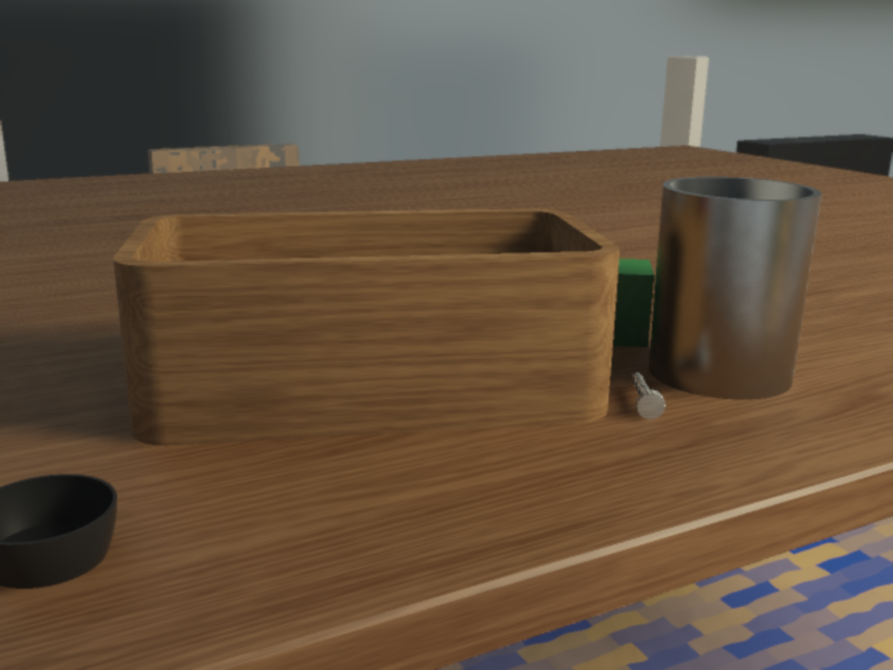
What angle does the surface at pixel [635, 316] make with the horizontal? around 90°
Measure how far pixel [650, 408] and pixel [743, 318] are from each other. around 2.8 inches
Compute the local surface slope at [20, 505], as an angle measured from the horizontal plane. around 77°
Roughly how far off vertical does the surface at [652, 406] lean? around 0°
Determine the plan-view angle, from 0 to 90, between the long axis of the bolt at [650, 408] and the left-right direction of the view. around 89°
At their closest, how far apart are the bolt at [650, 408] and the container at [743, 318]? around 0.7 inches
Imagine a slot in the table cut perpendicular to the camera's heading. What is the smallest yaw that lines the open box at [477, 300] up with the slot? around 9°
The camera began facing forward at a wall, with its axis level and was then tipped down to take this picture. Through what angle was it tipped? around 18°
